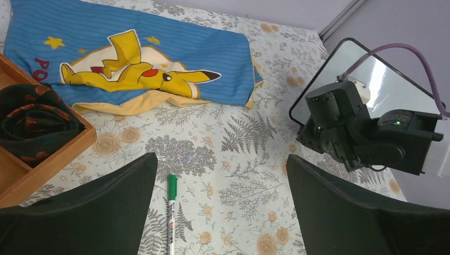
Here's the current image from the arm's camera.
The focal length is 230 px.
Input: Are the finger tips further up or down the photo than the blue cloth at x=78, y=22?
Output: Down.
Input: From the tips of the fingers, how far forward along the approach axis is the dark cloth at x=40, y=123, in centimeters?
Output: 11.3
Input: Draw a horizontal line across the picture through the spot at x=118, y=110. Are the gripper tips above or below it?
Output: Below.
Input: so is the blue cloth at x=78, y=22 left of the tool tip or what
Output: Yes.
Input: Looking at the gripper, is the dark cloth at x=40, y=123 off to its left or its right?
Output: left
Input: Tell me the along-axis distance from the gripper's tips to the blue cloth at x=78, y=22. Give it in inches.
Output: 13.6
